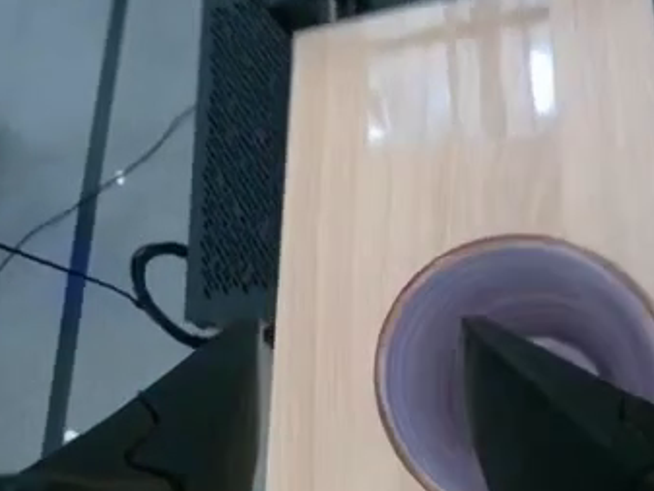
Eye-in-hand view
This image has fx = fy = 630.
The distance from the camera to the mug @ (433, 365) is 210 millimetres.
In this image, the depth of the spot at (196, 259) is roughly 896 millimetres.
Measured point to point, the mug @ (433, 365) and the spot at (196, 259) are 722 millimetres apart.
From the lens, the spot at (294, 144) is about 373 millimetres away.
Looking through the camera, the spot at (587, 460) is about 67 millimetres away.
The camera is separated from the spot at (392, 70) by 362 millimetres.
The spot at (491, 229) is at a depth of 312 millimetres.
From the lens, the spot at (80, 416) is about 1611 millimetres away.
